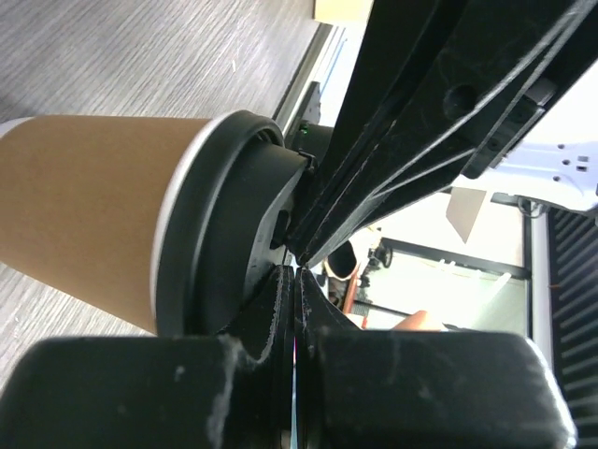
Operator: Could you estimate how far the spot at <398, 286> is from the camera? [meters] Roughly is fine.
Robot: 4.2
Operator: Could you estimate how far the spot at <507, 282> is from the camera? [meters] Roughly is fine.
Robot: 4.1
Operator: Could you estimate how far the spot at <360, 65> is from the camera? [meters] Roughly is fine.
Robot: 0.1
